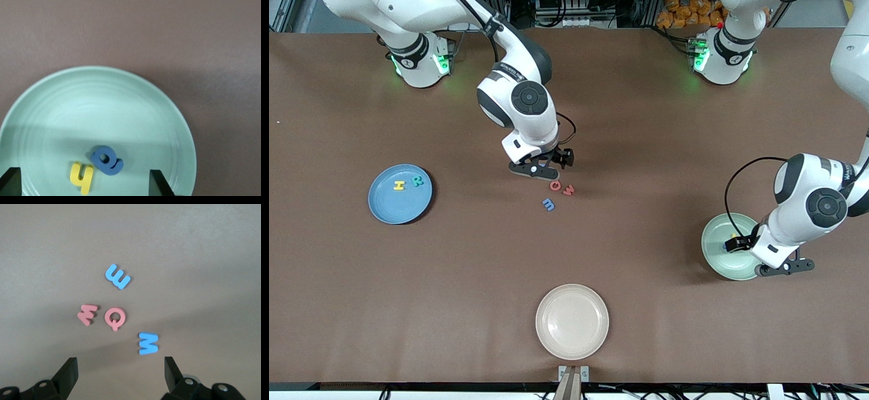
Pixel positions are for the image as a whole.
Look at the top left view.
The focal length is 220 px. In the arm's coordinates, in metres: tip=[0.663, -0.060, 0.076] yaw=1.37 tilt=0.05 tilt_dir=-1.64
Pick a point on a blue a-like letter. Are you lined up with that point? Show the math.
Blue a-like letter: pixel (108, 161)
Going straight down, the gripper lands at: (93, 148)
Gap right in the image ~ 0.017 m
Gap up in the image ~ -0.013 m
Image right, in the arm's axes = (cos(yaw), sin(yaw)) = (cos(1.37), sin(1.37)) = (0.199, 0.980)
Image up, in the arm's axes = (-sin(yaw), cos(yaw)) = (-0.980, 0.199)
Move = gap right * image right + gap up * image up = 0.017 * (0.199, 0.980) + (-0.013) * (-0.980, 0.199) = (0.016, 0.014) m
Goal = tip + move = (0.663, -0.060) + (0.016, 0.014) = (0.679, -0.046) m
Length of the move = sqrt(0.016**2 + 0.014**2) = 0.021 m
Lined up (within 0.02 m)? 0.021 >= 0.02, so no
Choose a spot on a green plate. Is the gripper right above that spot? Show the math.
Green plate: pixel (86, 92)
Going straight down, the gripper lands at: (93, 148)
Gap right in the image ~ -0.005 m
Gap up in the image ~ 0.061 m
Image right, in the arm's axes = (cos(yaw), sin(yaw)) = (cos(1.37), sin(1.37)) = (0.199, 0.980)
Image up, in the arm's axes = (-sin(yaw), cos(yaw)) = (-0.980, 0.199)
Move = gap right * image right + gap up * image up = -0.005 * (0.199, 0.980) + 0.061 * (-0.980, 0.199) = (-0.061, 0.007) m
Goal = tip + move = (0.663, -0.060) + (-0.061, 0.007) = (0.602, -0.053) m
Length of the move = sqrt((-0.061)**2 + 0.007**2) = 0.061 m
Lined up (within 0.02 m)? 0.061 >= 0.02, so no
